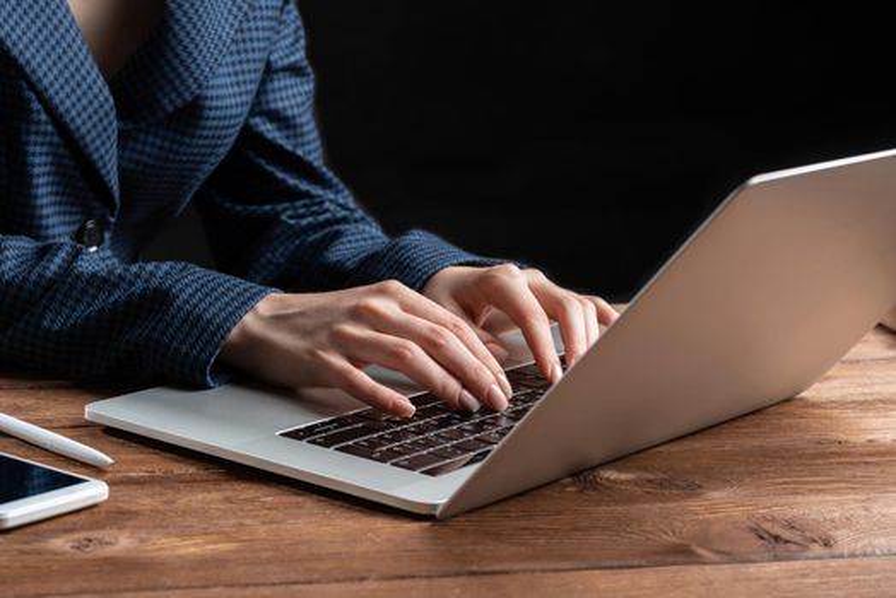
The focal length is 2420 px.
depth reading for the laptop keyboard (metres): 1.77
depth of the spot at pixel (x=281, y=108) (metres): 2.52
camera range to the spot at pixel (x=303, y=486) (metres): 1.68
